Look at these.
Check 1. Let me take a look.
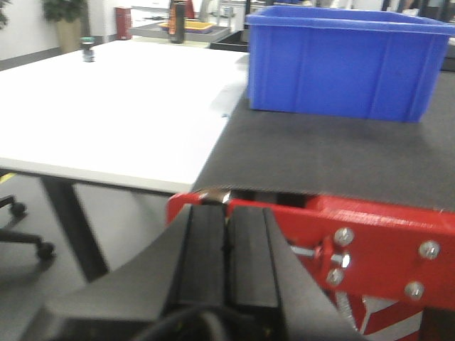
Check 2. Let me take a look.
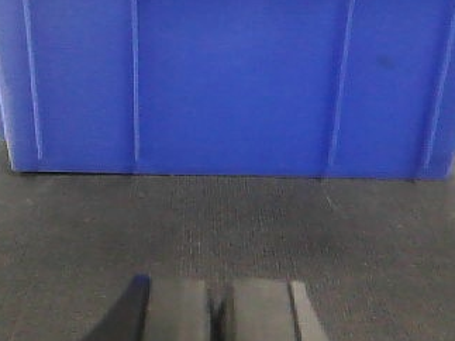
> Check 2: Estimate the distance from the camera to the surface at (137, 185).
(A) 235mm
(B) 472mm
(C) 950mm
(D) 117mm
B
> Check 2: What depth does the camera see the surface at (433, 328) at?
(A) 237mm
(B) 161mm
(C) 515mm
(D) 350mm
D
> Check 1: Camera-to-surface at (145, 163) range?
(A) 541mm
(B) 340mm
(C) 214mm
A
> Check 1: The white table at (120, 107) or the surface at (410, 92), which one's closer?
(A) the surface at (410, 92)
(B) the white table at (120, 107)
A
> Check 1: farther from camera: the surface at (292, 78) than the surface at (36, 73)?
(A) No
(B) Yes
A
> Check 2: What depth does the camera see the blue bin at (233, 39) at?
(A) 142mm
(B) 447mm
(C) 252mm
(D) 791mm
B
